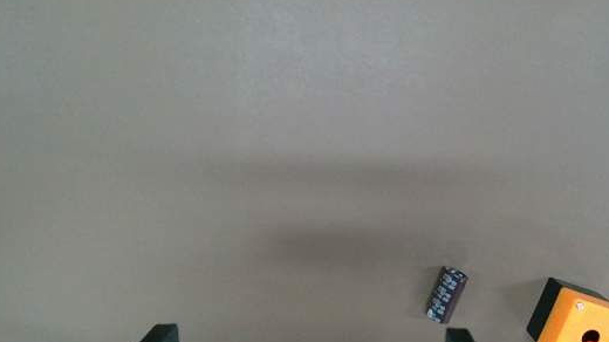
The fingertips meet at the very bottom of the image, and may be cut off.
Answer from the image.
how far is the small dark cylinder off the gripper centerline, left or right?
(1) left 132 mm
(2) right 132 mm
2
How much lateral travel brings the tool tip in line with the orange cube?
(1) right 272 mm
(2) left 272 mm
1
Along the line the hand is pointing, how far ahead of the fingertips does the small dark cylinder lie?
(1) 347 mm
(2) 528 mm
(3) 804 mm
1
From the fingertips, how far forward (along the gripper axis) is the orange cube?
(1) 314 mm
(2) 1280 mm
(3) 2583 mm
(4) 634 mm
1
